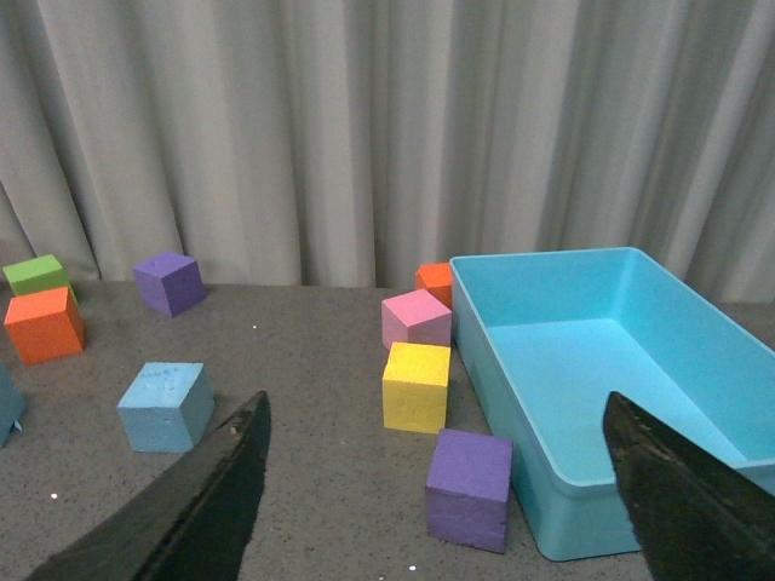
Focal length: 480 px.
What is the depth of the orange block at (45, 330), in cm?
59.5
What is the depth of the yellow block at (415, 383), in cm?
45.8
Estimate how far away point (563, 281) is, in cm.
60.8
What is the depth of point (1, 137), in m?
0.606
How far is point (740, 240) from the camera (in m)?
0.681
